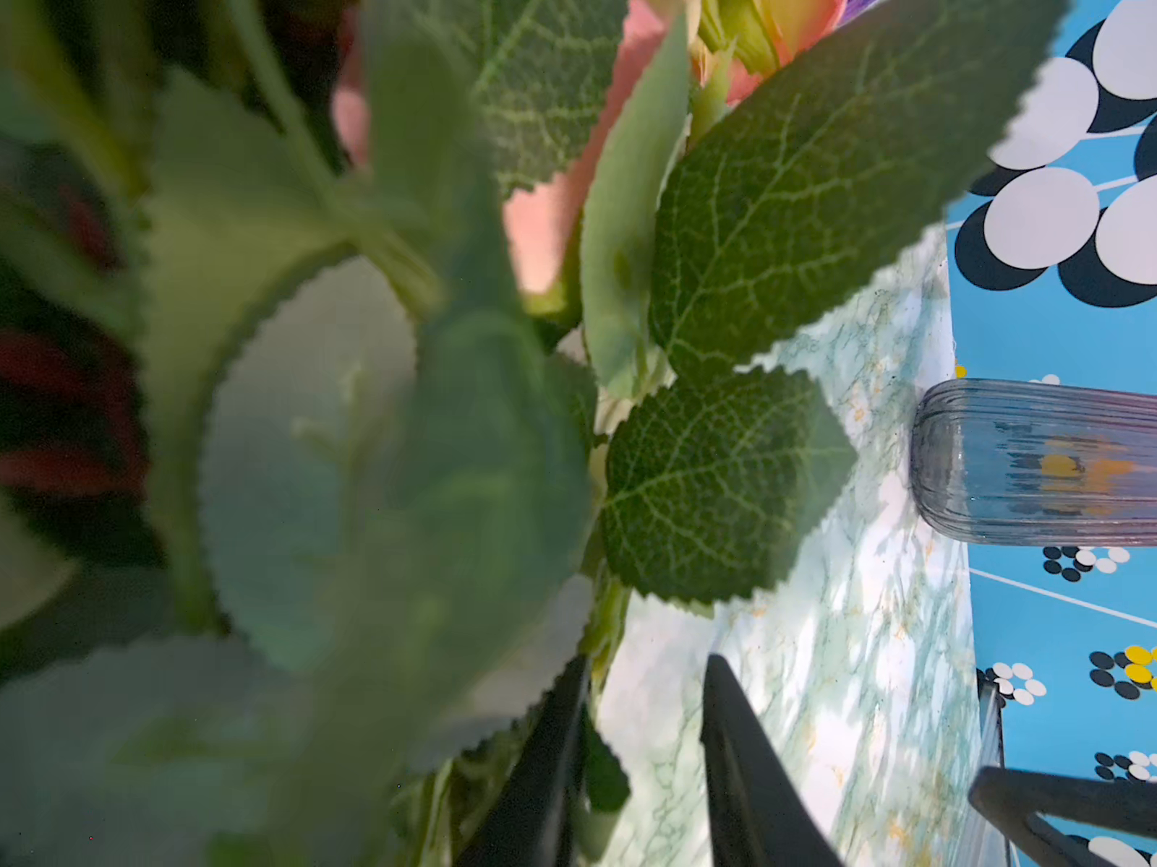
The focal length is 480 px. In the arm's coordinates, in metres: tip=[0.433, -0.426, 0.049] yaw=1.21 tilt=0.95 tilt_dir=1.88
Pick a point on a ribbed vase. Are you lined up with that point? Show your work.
Ribbed vase: at (1093, 466)
Going straight down, the gripper lands at: (541, 638)
Offset right in the image ≈ 0.298 m
Offset up in the image ≈ 0.028 m
Image right, in the arm's axes = (cos(yaw), sin(yaw)) = (cos(1.21), sin(1.21)) = (0.353, 0.936)
Image up, in the arm's axes = (-sin(yaw), cos(yaw)) = (-0.936, 0.353)
Move = offset right × image right + offset up × image up = 0.298 × (0.353, 0.936) + 0.028 × (-0.936, 0.353) = (0.079, 0.289) m
New position = tip + move = (0.433, -0.426) + (0.079, 0.289) = (0.512, -0.137) m
Distance to move = √(0.079² + 0.289²) = 0.300 m
Lined up (within 0.02 m)? 0.300 ≥ 0.02, so no
